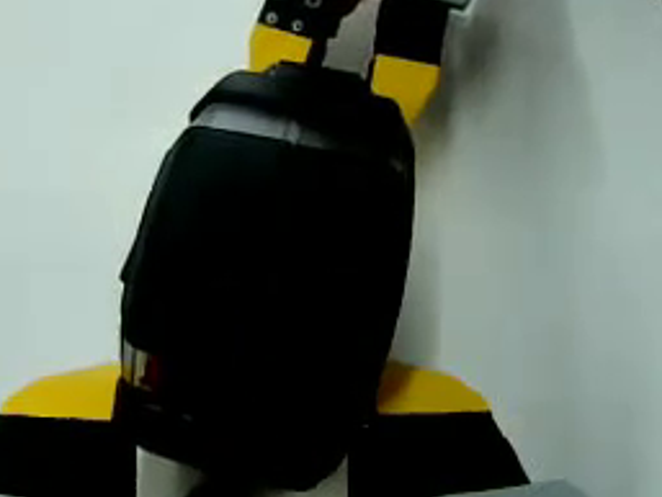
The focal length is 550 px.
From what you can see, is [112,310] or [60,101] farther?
[60,101]

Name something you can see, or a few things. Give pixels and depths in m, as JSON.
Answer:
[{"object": "case", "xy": [269, 261], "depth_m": 0.076}]

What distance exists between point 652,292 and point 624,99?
10.3 centimetres

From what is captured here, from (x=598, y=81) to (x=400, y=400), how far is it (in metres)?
0.21

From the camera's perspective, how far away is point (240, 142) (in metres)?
0.08

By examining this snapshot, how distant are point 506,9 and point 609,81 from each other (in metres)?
0.07

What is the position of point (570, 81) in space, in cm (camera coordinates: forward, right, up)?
(23.1, 11.6, 7.2)

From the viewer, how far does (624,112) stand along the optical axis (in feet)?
0.74

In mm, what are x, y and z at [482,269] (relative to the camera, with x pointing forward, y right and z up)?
(176, 50, -8)

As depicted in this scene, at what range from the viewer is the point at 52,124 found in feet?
0.61

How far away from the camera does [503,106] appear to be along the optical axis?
21.6 centimetres

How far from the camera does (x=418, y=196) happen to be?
7.37 inches

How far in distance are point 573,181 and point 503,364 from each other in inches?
3.35

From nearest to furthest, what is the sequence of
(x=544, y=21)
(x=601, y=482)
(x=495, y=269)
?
(x=601, y=482) → (x=495, y=269) → (x=544, y=21)

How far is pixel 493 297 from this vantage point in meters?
0.17

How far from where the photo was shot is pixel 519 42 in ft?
0.78

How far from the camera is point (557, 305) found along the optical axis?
6.85 inches

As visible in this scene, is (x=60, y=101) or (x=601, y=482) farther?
(x=60, y=101)
